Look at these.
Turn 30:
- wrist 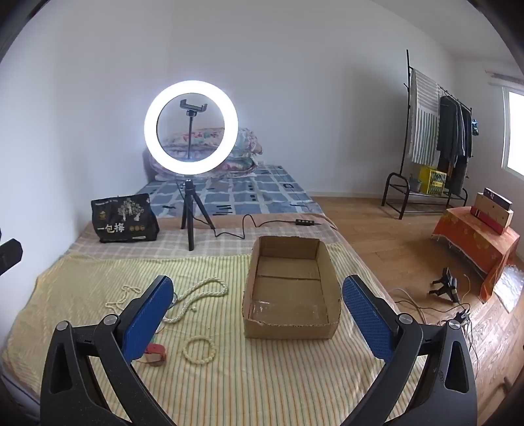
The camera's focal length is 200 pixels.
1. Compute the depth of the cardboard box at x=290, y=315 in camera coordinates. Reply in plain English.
Roughly 358 millimeters from the viewpoint.
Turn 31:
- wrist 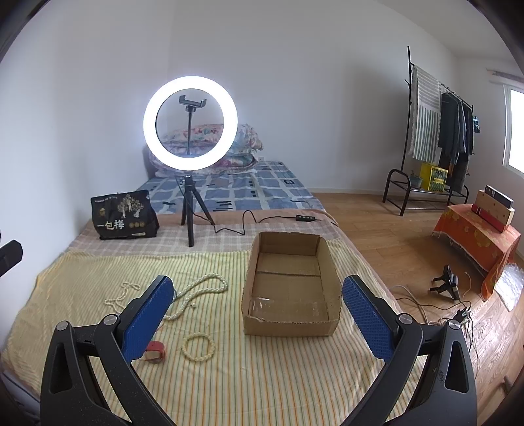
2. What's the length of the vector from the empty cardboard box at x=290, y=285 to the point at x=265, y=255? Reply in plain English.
Looks like 118 millimeters.
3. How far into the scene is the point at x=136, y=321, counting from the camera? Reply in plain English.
It's 64 millimeters away.
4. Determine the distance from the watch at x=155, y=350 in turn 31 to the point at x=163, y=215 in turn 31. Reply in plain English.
I'd say 568 millimeters.
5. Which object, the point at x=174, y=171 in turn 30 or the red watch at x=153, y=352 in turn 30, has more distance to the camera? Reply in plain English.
The point at x=174, y=171 in turn 30 is more distant.
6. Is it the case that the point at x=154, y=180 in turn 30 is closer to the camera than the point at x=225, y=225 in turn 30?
no
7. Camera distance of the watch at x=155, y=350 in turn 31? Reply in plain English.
About 235 millimeters.
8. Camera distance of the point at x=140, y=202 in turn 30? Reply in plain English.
About 551 millimeters.
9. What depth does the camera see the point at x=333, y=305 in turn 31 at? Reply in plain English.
Roughly 338 millimeters from the viewpoint.
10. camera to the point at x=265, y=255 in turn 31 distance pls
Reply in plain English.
Approximately 516 millimeters.
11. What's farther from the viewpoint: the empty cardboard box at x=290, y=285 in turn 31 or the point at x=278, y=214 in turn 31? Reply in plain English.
The point at x=278, y=214 in turn 31 sits farther back.
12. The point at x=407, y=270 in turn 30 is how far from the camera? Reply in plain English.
920 millimeters or so.
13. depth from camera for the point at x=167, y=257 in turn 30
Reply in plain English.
514 millimeters, roughly.
